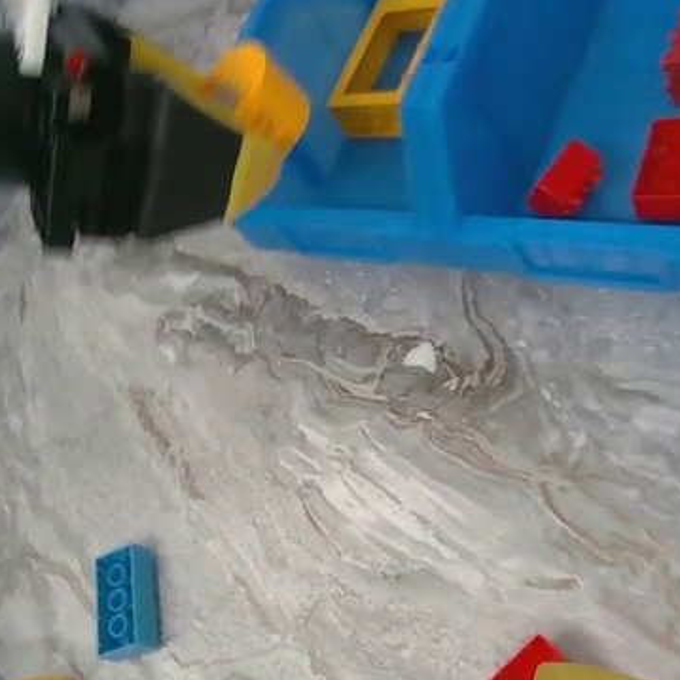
Along its longest axis, the blue brick at (x=125, y=574) measures 2.6 inches.
The blue brick at (x=125, y=574) measures 1.5 inches across.
The blue brick at (x=125, y=574) lies at roughly 17.8 inches from the camera.
